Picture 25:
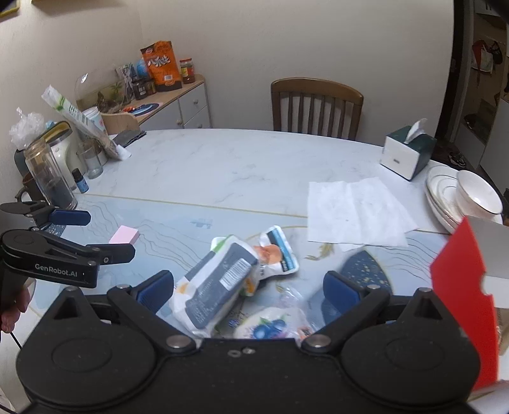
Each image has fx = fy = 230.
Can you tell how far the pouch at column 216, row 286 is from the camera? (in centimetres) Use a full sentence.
The camera is 23.0 cm from the pouch at column 216, row 286.
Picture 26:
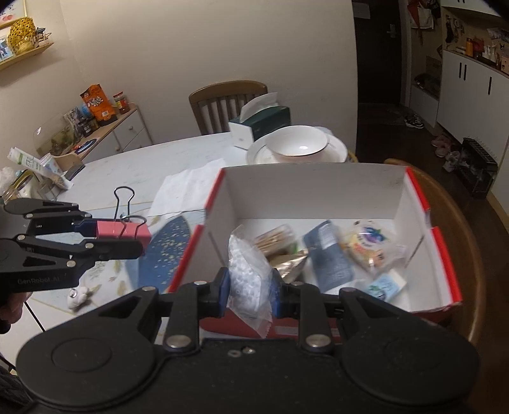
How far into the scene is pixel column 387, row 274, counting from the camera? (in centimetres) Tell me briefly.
Approximately 26.1 cm.
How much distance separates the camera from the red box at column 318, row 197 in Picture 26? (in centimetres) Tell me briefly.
Depth: 35.6 cm.
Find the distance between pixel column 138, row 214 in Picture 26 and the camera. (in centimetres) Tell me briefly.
49.4 cm from the camera.
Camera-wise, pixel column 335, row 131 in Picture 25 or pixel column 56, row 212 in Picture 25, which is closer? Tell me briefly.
Pixel column 56, row 212 in Picture 25 is nearer.
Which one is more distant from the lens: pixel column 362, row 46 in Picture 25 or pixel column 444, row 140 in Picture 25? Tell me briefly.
Pixel column 444, row 140 in Picture 25 sits farther back.
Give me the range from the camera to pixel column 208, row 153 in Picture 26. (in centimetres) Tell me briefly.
About 62.3 cm from the camera.
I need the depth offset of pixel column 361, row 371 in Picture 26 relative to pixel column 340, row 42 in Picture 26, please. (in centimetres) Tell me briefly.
Approximately -87.0 cm.
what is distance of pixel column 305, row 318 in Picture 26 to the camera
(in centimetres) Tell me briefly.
Somewhere near 6.9 cm.
